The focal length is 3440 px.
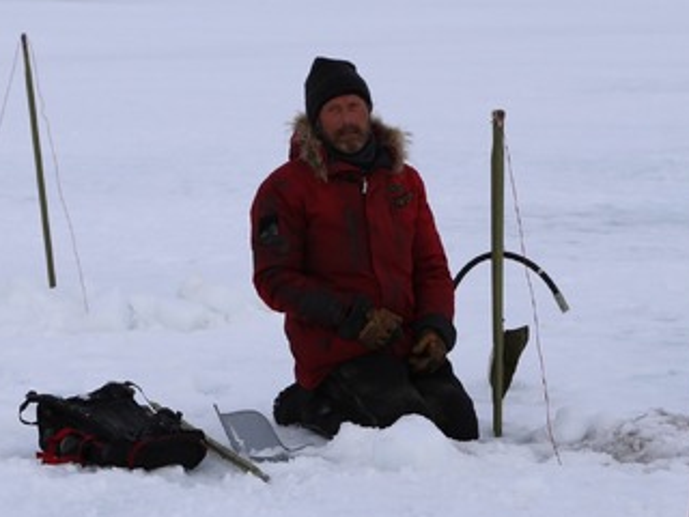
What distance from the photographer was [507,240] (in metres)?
18.1

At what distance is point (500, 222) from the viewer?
1020 centimetres

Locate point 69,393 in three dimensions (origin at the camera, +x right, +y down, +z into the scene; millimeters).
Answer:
(-941, 461, 11781)

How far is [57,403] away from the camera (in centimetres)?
1003

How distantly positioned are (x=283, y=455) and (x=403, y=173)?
3.29ft

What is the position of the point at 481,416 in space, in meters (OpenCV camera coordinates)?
(0.45, 0.52, 11.21)

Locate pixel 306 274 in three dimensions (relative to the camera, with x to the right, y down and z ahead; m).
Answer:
(-0.11, 0.05, 10.48)

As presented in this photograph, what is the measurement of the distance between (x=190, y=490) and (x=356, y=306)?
3.31ft

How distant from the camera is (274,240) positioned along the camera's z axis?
10196 mm

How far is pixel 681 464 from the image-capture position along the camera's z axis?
9698mm

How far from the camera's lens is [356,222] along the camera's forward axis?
10293mm

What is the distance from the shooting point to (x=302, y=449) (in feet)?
33.8

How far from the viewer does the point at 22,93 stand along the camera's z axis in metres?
31.2

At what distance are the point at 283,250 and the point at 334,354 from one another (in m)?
0.42

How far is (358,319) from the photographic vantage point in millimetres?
10132
